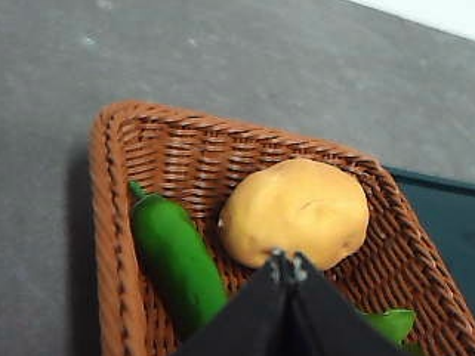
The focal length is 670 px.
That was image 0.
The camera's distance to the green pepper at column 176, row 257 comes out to 33.4 centimeters.
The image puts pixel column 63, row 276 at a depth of 35.0 centimeters.
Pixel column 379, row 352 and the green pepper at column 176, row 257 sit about 24.8 centimeters from each other.
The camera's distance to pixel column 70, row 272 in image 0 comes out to 35.3 centimeters.
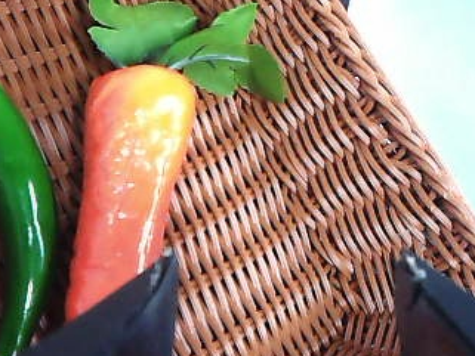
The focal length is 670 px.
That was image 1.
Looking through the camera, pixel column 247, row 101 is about 29.0 centimeters away.
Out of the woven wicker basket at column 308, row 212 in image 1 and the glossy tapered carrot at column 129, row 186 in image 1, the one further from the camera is the woven wicker basket.
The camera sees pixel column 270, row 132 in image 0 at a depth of 41.0 centimeters.
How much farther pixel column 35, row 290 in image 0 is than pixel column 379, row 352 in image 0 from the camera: 24.6 centimeters.
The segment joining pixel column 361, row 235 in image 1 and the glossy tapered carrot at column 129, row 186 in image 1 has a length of 9.9 centimeters.
